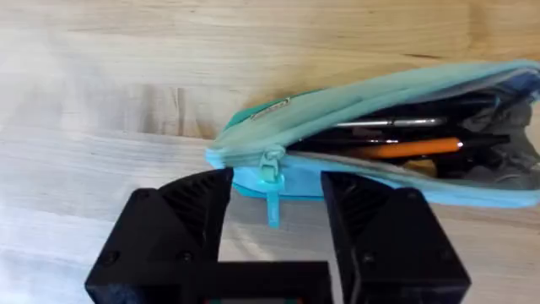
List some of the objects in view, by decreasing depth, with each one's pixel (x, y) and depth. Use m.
silver pen: [419, 122]; 0.232 m
orange pen: [450, 144]; 0.218 m

